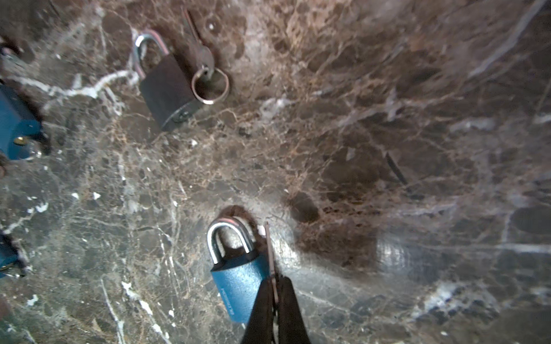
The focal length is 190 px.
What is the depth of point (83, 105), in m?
0.148
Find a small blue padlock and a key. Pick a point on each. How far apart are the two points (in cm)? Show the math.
Small blue padlock: pixel (240, 273), depth ~ 11.4 cm
Key: pixel (201, 53), depth ~ 10.8 cm
Offset across the image ~ 12.0 cm
Depth offset = 11.4 - 10.8 = 0.6 cm
Distance = sqrt(offset across the image**2 + depth offset**2) = sqrt(12.0**2 + 0.6**2) = 12.0 cm
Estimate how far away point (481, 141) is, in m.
0.081
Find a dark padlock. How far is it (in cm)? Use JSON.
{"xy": [165, 87], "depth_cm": 10.9}
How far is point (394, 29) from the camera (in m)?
0.083
